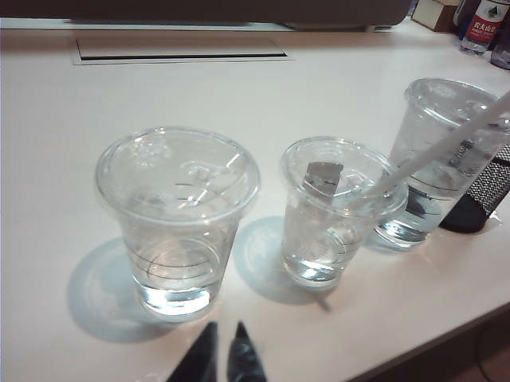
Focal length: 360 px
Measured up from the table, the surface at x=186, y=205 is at 12 cm.
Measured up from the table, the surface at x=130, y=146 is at 13 cm.
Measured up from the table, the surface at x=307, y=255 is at 5 cm.
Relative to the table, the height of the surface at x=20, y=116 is 0 cm.
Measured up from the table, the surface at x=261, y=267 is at 0 cm.
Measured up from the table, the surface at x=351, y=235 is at 8 cm.
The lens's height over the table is 26 cm.
